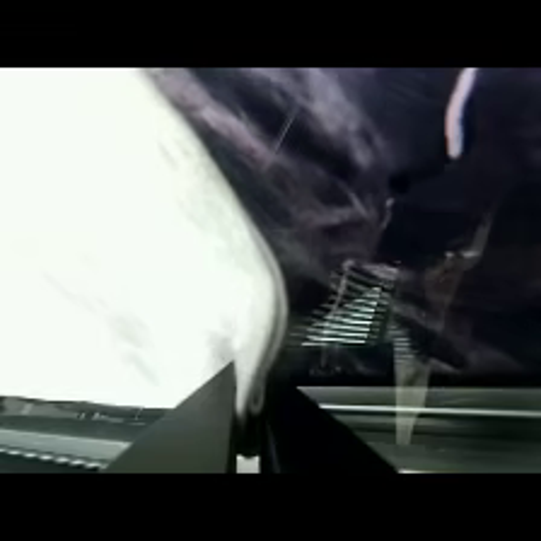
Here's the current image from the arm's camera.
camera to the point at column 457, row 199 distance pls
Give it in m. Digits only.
0.111

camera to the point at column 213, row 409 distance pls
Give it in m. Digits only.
0.126

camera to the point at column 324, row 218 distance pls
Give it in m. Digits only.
0.127

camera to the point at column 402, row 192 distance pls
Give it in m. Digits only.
0.114

